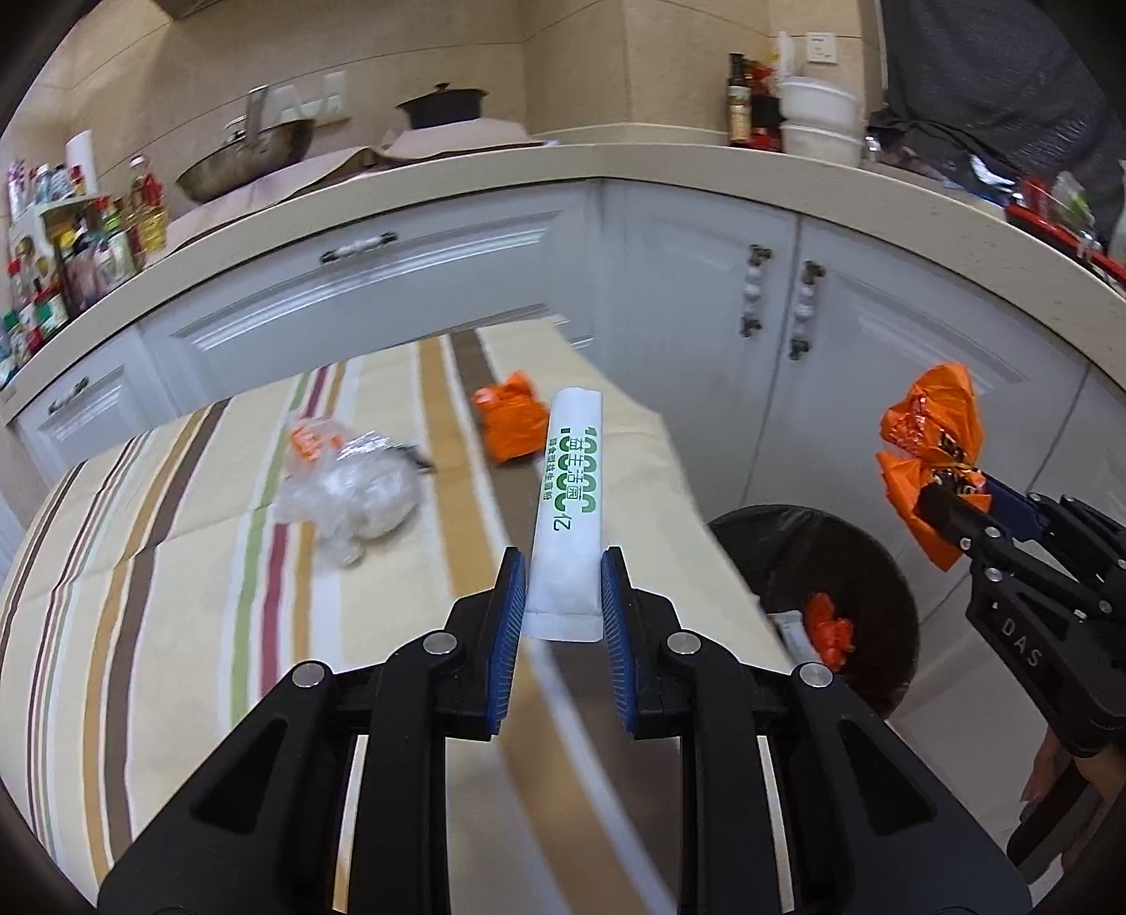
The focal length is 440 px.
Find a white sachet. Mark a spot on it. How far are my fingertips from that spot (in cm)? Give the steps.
Where the fingertips would meet: at (564, 568), depth ≈ 13.1 cm
White sachet: at (571, 507), depth ≈ 13.4 cm
Ahead = object depth - fingertip depth = 13.4 - 13.1 = 0.3 cm
Right of the fingertips ≈ 0.2 cm
Down from the fingertips ≈ -1.9 cm
Straight-line distance = √(ahead² + right² + down²) = √(0.3² + 0.2² + (-1.9)²) = 1.9 cm
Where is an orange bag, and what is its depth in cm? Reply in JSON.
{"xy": [937, 430], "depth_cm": 14.3}
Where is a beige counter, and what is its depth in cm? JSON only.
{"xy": [634, 170], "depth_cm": 54.4}
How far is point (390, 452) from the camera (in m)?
0.23
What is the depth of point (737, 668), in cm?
6.9
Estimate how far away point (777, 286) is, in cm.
43.6
